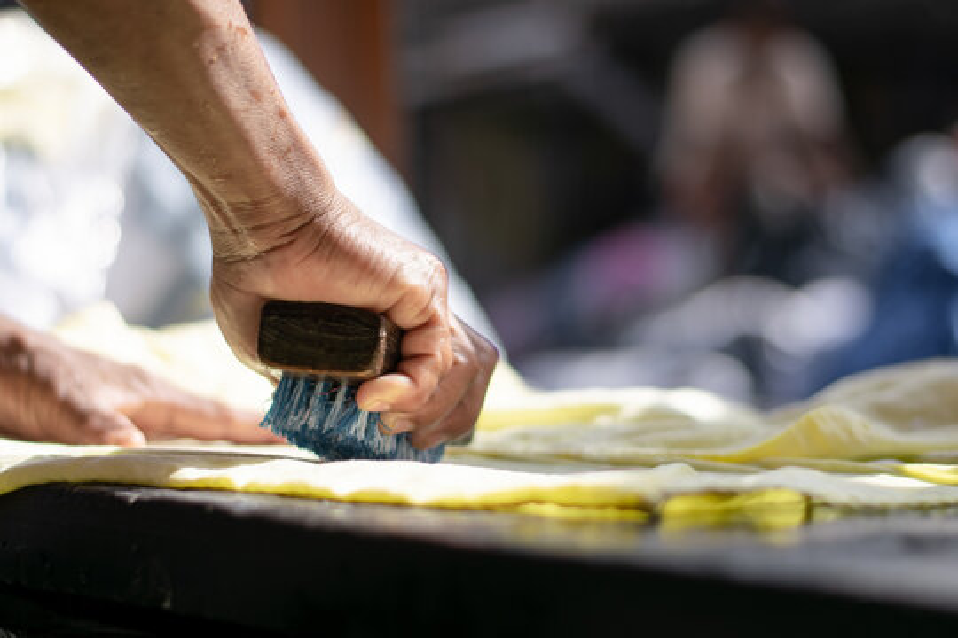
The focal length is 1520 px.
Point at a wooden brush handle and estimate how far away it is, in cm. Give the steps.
Pixel: (327, 341)
Opposite edges: (259, 332), (398, 350)
Span in the image = sqrt((398 - 259)**2 + (350 - 332)**2) = 140 px
Physical span ~ 5.1 cm
Depth = focal length * physical span / span in the image = 1520 * 5.1 / 140 = 55.4 cm
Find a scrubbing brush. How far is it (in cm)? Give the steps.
Pixel: (330, 380)
Opposite edges: (288, 302), (375, 458)
Span in the image = sqrt((375 - 288)**2 + (458 - 302)**2) = 179 px
Physical span ~ 6.6 cm
Depth = focal length * physical span / span in the image = 1520 * 6.6 / 179 = 56.0 cm
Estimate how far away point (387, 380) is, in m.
0.55
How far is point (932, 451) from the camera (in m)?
0.63
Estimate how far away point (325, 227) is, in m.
0.55
